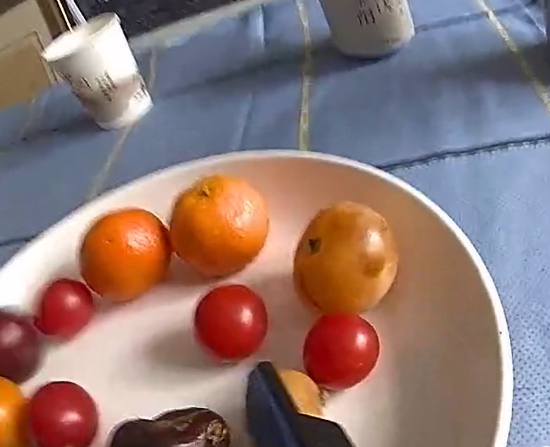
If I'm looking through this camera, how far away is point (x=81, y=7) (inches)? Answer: Close to 47.7 in.
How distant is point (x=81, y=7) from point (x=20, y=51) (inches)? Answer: Looks like 7.8 in.
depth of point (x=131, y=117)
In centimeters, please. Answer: 42.9 cm, roughly.
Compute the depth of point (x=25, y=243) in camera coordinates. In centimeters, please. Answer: Maybe 34.3 cm.
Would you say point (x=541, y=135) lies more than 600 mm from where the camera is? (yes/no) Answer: No
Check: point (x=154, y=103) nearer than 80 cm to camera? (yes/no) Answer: Yes
